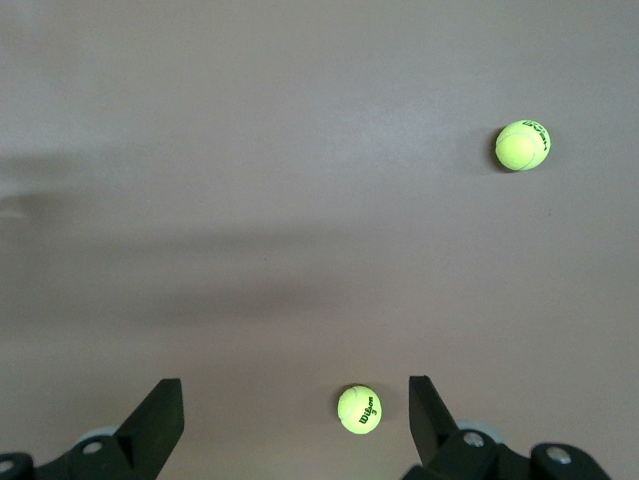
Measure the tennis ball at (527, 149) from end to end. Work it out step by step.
Physical size ≈ 6.5 cm
Edge pixels: (505, 127), (540, 163)
Size in pixels = √((540 - 505)² + (163 - 127)²) = 50 px
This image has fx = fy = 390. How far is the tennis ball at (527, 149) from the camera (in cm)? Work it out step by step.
Distance = focal length × physical size / size in pixels = 390 × 6.5 / 50 = 50.7 cm
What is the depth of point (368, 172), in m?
0.561
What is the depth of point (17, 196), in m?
0.590
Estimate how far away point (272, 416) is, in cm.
64.5
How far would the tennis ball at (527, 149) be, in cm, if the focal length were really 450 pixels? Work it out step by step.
Distance = focal length × physical size / size in pixels = 450 × 6.5 / 50 = 58.5 cm
